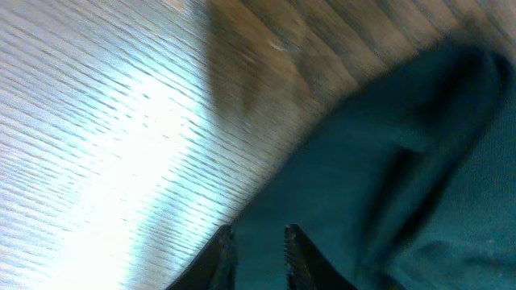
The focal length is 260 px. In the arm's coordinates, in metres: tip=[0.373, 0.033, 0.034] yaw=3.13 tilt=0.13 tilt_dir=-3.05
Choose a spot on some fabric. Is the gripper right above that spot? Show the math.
Fabric: at (393, 186)
Where the gripper would land: (247, 172)
Gap right in the image ≈ 0.086 m
Gap up in the image ≈ -0.016 m
Image right, in the arm's axes = (cos(yaw), sin(yaw)) = (cos(3.13), sin(3.13)) = (-1.000, 0.012)
Image up, in the arm's axes = (-sin(yaw), cos(yaw)) = (-0.012, -1.000)
Move = gap right * image right + gap up * image up = 0.086 * (-1.000, 0.012) + (-0.016) * (-0.012, -1.000) = (-0.086, 0.017) m
Target = tip + move = (0.373, 0.033) + (-0.086, 0.017) = (0.287, 0.050) m
Length of the move = sqrt((-0.086)^2 + 0.017^2) = 0.088 m
Lined up (within 0.02 m)? 0.088 >= 0.02, so no
